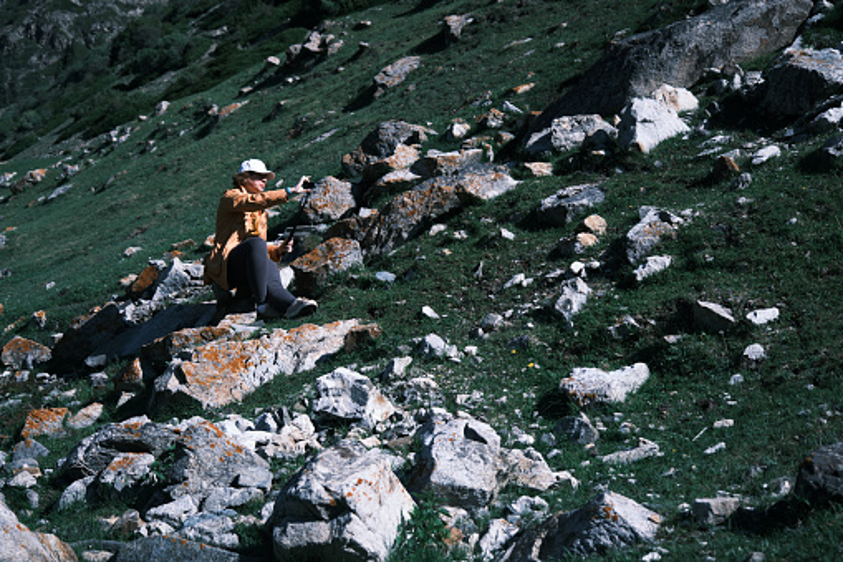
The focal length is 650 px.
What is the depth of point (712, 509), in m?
4.133
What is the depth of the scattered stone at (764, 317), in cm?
687.1
